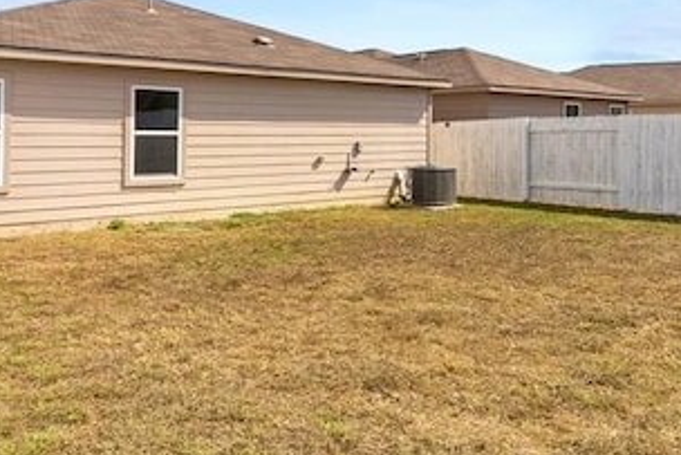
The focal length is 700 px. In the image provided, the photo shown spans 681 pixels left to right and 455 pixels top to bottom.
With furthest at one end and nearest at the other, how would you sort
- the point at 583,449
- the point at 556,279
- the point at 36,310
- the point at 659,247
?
1. the point at 659,247
2. the point at 556,279
3. the point at 36,310
4. the point at 583,449

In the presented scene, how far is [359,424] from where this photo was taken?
3636 mm

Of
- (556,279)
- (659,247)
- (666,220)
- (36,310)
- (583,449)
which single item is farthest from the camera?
(666,220)

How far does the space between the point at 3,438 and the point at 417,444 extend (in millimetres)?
1939

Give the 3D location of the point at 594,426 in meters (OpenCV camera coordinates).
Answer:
(1.23, 0.95, 3.72)

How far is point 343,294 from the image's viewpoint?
6526 millimetres

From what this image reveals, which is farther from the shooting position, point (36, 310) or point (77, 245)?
point (77, 245)

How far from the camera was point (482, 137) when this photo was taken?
15.9 metres

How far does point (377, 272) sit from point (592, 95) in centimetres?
1669

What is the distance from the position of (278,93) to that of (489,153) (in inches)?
229

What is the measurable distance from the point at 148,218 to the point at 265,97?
2.98m

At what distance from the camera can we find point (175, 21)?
1261cm

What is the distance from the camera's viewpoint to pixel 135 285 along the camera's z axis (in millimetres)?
6682

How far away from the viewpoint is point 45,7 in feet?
36.7

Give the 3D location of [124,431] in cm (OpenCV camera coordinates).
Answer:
(-106, 97, 344)

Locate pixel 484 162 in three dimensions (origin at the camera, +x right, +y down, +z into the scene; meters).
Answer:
(3.17, -1.51, 15.95)

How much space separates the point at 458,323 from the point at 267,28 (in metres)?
10.4

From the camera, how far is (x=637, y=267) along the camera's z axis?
8.22 meters

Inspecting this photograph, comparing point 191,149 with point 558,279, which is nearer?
point 558,279

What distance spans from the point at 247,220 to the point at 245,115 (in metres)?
1.82

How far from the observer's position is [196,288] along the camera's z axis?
6.63 metres

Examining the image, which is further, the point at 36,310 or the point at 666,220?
the point at 666,220

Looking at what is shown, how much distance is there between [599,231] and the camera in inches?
435
